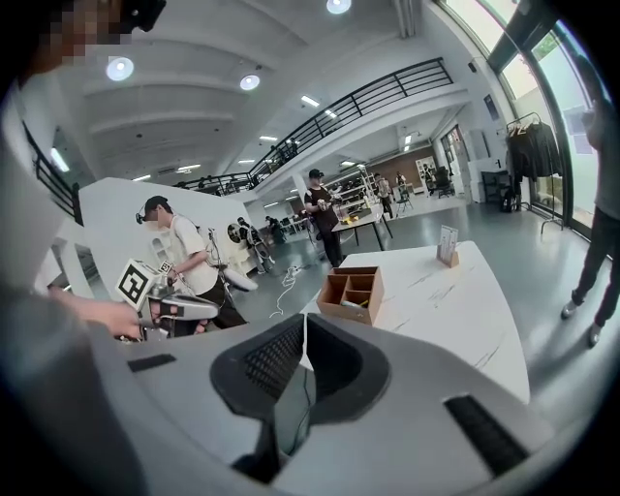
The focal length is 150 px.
Measured from the camera, the closer of the point at (205, 142) and the point at (353, 138) is the point at (353, 138).
Between the point at (404, 129) and the point at (205, 142), the distance is 7.0 metres.
From where the picture was taken, the point at (340, 128) is about 3.2 metres away.
In the real scene, the point at (340, 128) and the point at (273, 328) are separated by 4.5 metres, point to point.
From the viewpoint of this photo, the point at (240, 164) is 5.5 metres away.
The depth of the point at (404, 129) is 3.2 metres.
